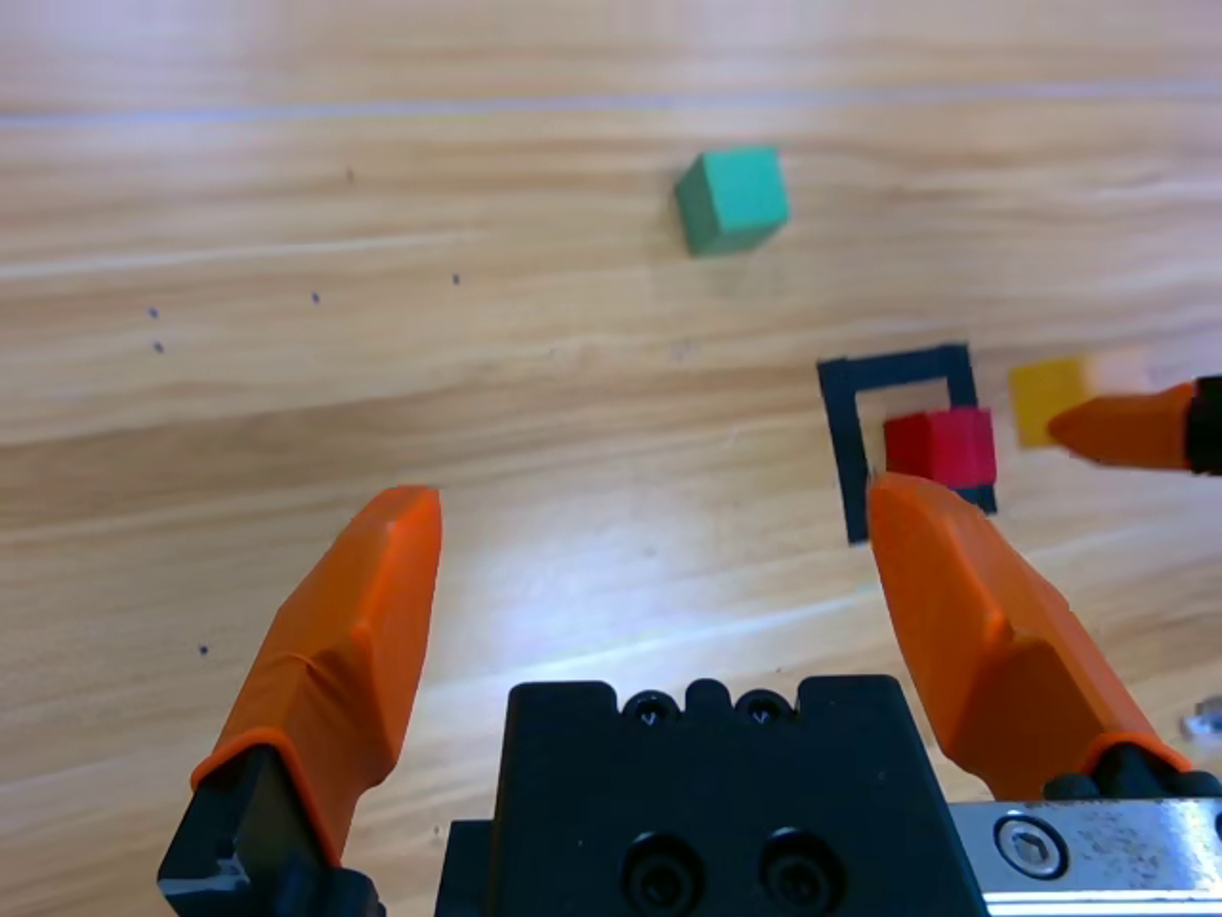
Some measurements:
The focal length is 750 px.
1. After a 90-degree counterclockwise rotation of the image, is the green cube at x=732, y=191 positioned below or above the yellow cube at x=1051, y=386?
Below.
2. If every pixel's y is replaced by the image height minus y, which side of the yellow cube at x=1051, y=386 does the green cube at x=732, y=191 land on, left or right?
Left.
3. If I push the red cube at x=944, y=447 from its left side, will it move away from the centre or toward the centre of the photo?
Away from the centre.
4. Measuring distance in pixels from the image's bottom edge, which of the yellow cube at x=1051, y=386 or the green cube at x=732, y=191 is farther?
The green cube.
